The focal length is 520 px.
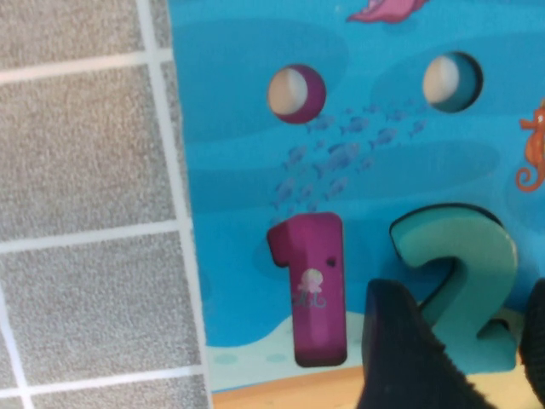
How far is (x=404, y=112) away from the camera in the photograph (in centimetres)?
11.2

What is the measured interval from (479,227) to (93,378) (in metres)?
0.102

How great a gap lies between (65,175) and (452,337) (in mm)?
98

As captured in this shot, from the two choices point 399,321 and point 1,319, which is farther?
point 1,319

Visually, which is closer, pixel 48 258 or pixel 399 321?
pixel 399 321

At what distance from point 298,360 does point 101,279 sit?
2.06 inches

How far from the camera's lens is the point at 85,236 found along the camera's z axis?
0.126m

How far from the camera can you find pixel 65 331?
0.433ft

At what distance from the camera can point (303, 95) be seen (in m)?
0.112

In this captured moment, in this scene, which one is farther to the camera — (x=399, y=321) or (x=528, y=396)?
(x=528, y=396)

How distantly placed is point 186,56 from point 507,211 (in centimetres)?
7.8

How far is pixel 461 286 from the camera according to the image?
11.8 cm

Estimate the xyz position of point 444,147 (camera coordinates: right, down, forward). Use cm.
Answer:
(3.7, -1.3, 11.3)

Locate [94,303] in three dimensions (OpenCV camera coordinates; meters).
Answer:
(-0.045, 0.024, 0.130)

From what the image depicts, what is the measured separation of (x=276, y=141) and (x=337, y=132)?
0.013 meters

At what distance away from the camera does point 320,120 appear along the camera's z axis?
112mm

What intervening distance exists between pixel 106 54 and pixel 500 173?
0.091 metres

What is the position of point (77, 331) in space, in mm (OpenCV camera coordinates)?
(-50, 31, 132)

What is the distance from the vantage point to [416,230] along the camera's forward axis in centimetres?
11.5

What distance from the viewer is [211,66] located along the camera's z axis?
109 mm

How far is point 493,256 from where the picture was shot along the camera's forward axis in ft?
0.380
